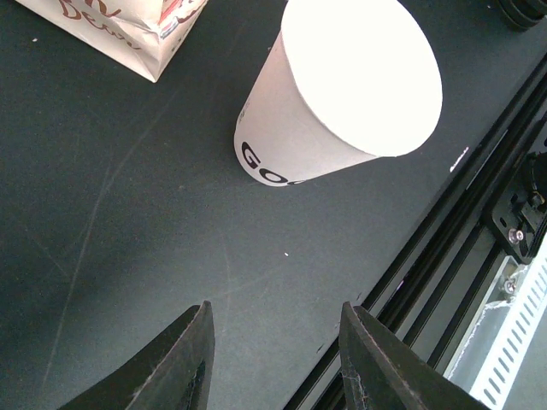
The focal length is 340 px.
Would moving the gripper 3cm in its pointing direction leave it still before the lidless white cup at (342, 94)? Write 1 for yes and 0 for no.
1

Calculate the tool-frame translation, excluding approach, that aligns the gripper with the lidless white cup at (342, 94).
1.0in right and 2.1in up.

